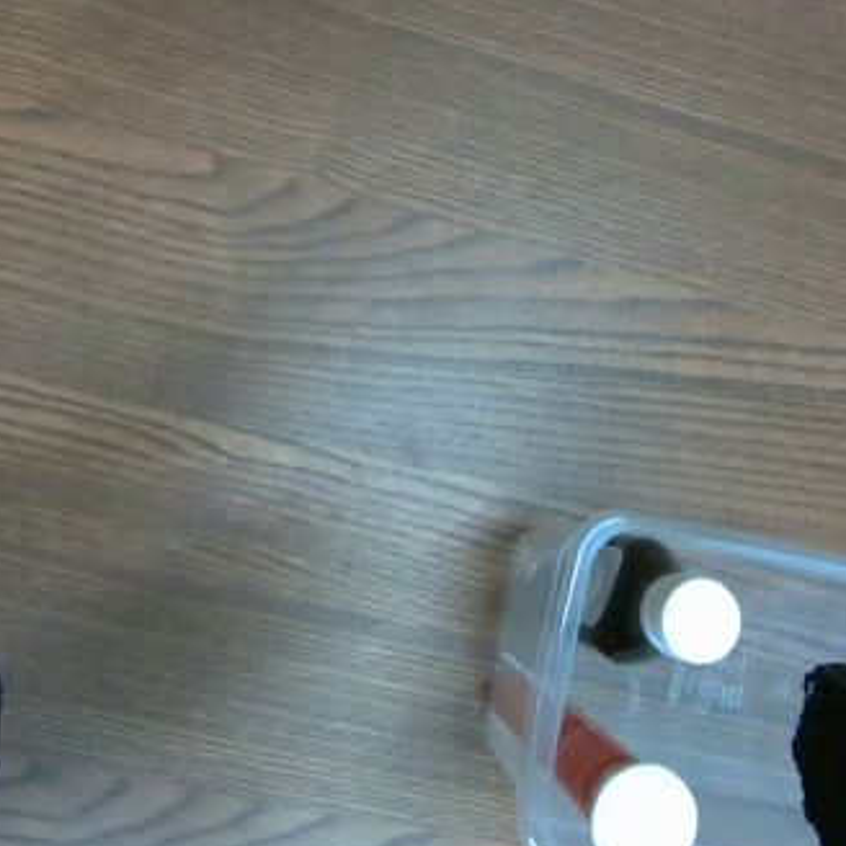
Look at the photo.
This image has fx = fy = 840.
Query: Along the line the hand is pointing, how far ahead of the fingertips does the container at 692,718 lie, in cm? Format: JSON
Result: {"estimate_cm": 22.9}
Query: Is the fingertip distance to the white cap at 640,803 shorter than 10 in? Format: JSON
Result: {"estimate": true}
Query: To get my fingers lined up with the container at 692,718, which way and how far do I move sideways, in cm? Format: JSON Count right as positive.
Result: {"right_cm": 14.6}
